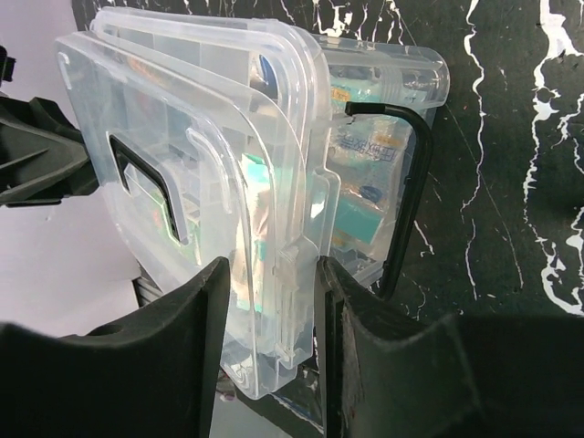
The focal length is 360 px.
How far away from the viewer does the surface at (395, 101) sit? Somewhere near 7.2 inches.
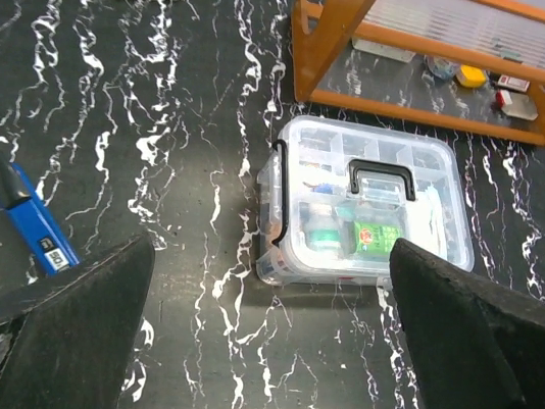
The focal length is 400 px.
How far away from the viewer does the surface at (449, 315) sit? Somewhere near 3.9 inches.
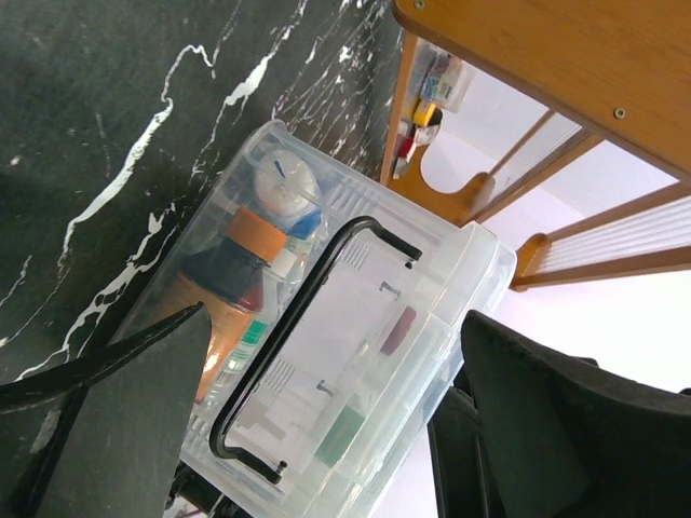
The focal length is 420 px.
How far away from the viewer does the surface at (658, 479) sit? Somewhere near 2.3 inches.
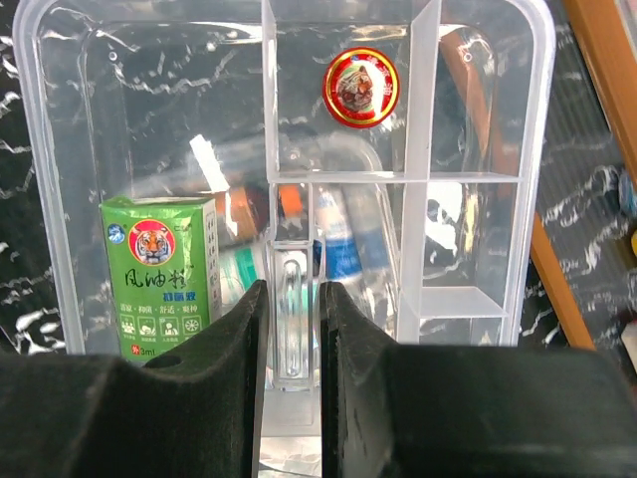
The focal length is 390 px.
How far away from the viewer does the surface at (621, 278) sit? Somewhere near 15.7 inches.
